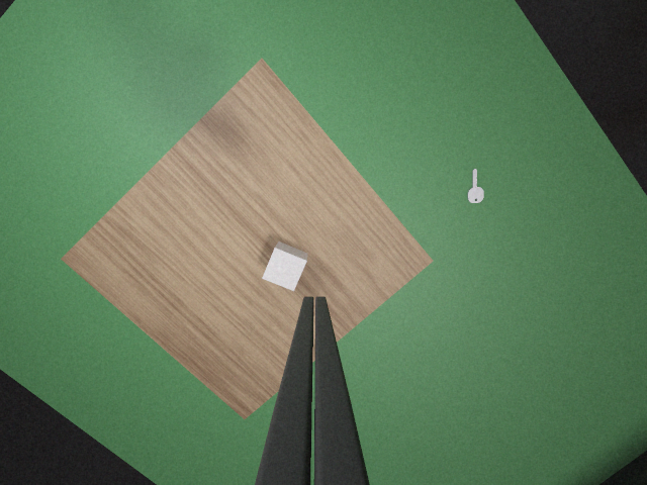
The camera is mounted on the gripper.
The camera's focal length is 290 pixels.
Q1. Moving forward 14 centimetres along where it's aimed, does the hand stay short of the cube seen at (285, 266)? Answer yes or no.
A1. Yes.

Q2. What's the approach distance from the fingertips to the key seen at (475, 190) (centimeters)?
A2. 30.6 centimetres.

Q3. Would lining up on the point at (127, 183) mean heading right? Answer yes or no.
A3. No.

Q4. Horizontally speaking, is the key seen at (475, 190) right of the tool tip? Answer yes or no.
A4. Yes.

